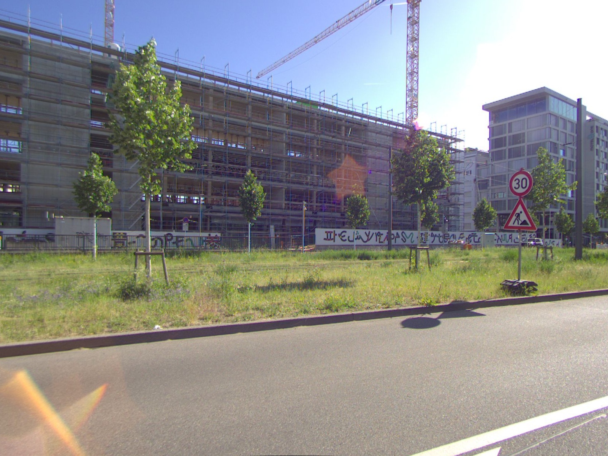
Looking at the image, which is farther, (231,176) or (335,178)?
(335,178)

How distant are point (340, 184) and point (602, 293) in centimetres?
4973

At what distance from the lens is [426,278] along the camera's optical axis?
1095cm

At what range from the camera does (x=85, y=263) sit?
56.8 feet

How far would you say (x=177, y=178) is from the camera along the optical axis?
156ft

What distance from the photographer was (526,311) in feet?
24.6

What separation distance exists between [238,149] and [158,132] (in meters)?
41.5

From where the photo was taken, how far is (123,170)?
40.9 metres

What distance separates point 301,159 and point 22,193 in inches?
1320

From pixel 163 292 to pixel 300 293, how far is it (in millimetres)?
2735

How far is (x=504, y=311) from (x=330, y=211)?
1947 inches

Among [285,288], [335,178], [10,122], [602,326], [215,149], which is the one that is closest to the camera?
[602,326]

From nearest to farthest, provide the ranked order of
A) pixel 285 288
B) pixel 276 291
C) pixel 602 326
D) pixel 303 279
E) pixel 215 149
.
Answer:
pixel 602 326 < pixel 276 291 < pixel 285 288 < pixel 303 279 < pixel 215 149

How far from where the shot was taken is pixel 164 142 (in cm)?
859

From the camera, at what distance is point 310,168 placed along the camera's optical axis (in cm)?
6101

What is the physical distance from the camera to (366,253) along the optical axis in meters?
27.3

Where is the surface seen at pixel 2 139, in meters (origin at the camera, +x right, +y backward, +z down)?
(-34.03, -41.52, -9.61)

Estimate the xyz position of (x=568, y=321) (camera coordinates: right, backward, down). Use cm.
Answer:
(455, -653, 154)

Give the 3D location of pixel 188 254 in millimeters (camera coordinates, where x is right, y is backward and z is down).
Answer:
(-7220, -23168, 1578)

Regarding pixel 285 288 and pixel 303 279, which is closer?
pixel 285 288

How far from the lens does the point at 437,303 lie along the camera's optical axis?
24.0 feet

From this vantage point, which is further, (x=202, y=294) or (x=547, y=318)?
(x=202, y=294)

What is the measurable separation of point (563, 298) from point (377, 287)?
425cm
